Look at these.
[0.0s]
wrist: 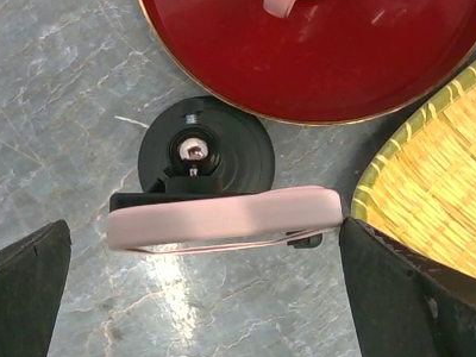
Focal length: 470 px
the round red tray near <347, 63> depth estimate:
39 cm
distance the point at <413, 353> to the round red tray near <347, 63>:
32 cm
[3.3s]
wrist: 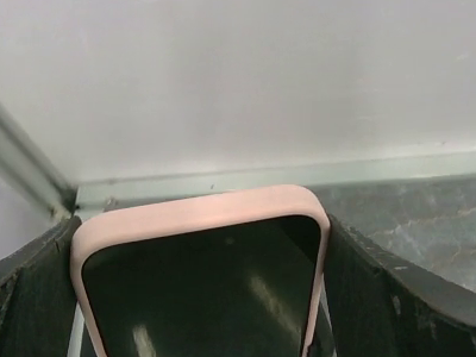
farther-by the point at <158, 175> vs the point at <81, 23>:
16 cm
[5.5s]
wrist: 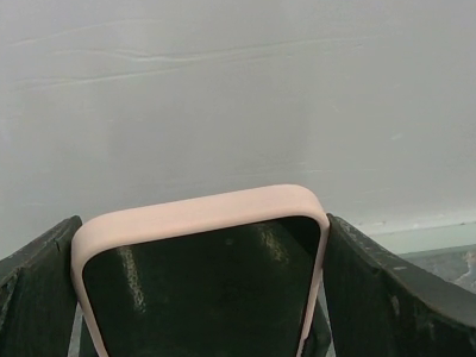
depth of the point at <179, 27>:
24 cm
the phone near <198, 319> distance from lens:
15 cm
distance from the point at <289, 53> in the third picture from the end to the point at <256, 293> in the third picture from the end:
20 cm
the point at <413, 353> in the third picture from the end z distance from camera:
10 cm
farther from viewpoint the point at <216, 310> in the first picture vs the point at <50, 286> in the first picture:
The point at <216, 310> in the first picture
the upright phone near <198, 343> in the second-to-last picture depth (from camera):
15 cm
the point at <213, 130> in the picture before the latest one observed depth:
40 cm
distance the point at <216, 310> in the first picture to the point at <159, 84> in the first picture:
20 cm
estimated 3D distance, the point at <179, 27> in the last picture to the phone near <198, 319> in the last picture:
16 cm
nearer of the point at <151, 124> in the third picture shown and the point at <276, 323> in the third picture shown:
The point at <276, 323> in the third picture shown
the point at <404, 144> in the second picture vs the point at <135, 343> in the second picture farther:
The point at <404, 144> in the second picture
